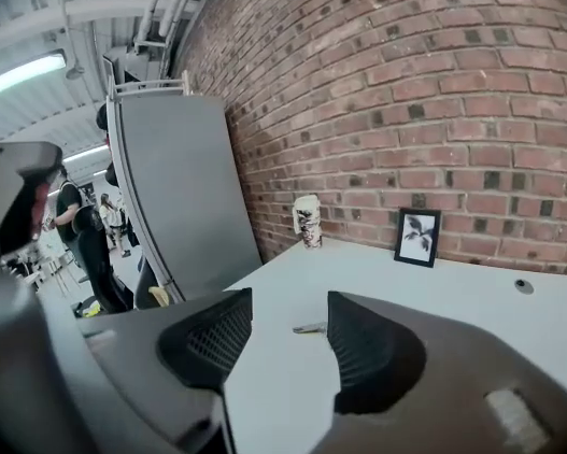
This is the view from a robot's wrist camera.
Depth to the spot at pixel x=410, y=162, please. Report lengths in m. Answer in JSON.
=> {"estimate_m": 0.327}
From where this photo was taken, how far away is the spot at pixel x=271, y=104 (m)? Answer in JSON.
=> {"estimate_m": 0.548}
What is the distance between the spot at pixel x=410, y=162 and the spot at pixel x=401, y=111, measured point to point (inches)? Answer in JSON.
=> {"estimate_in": 5.2}
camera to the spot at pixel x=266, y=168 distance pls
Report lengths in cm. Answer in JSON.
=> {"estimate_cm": 72.3}
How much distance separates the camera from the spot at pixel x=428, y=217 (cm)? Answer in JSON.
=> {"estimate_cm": 33.2}
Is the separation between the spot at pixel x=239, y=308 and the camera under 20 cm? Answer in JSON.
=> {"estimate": true}
